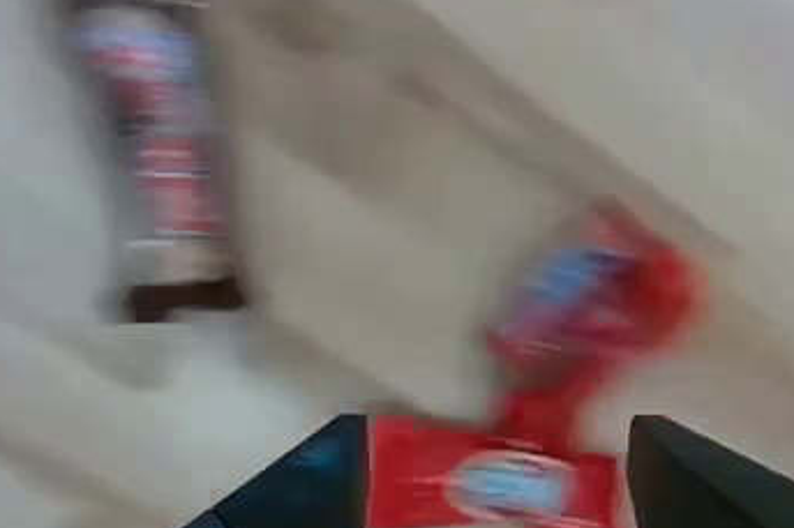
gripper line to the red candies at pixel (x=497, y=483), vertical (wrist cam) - 7.0 centimeters down.
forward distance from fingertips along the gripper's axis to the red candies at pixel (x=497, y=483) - 10.8 centimeters.
